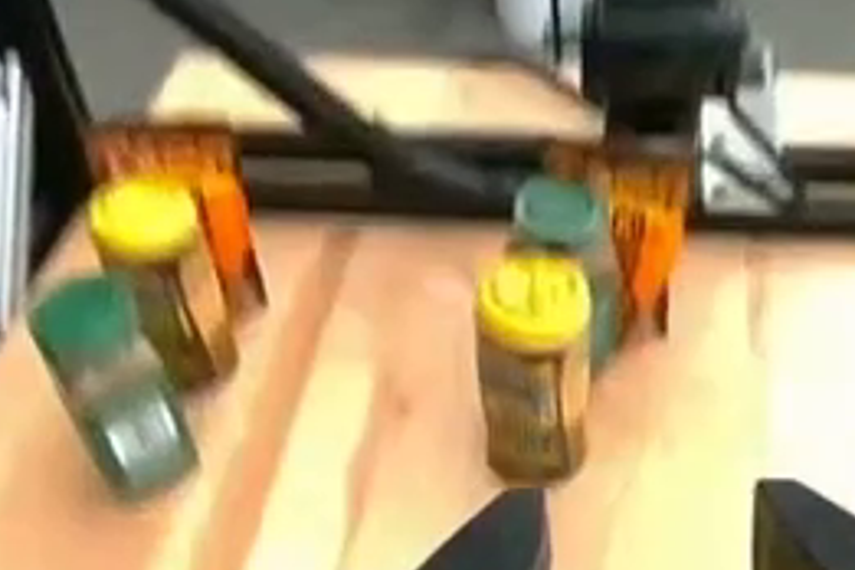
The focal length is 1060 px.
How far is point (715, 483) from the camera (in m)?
0.512
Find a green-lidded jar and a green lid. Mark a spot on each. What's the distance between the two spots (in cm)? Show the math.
Green-lidded jar: pixel (119, 394), depth ≈ 46.6 cm
Green lid: pixel (565, 217), depth ≈ 48.7 cm
Offset in the image plane ≈ 21.3 cm
Depth offset = 48.7 − 46.6 = 2.1 cm
Total distance = √(offset in the image plane² + depth offset²) = √(21.3² + 2.1²) = 21.4 cm
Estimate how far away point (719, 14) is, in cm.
54.5
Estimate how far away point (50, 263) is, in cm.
63.8
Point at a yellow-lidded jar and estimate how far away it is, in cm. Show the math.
Location: (535, 283)
Opposite edges: (479, 368), (588, 368)
Apparent size = 588 − 479 = 109 px
True size ≈ 4.7 cm
Depth = focal length × true size / apparent size = 1060 × 4.7 / 109 = 45.7 cm
